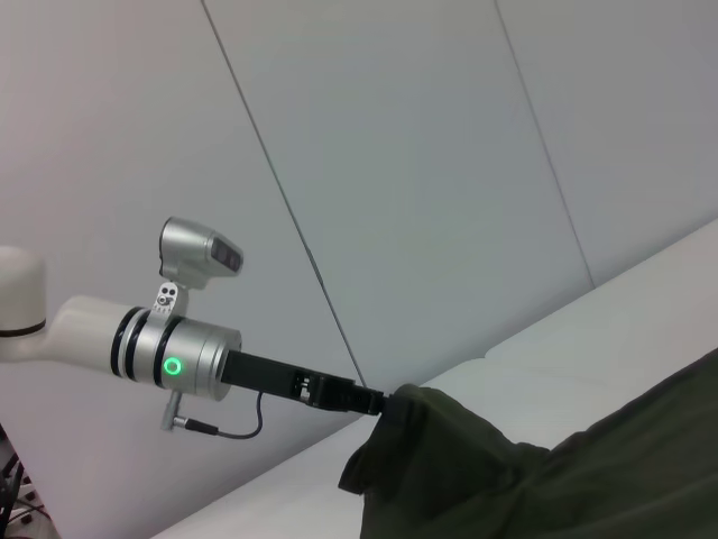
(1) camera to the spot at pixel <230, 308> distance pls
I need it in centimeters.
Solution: 83.9 centimeters
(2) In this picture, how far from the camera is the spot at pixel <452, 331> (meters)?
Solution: 0.951 meters
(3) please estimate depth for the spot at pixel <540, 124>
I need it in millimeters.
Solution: 980 millimeters
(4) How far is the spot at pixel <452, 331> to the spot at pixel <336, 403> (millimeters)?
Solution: 467 millimeters
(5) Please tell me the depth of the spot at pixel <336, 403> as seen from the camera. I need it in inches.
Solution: 19.9 inches
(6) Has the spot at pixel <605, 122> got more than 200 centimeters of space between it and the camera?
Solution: no
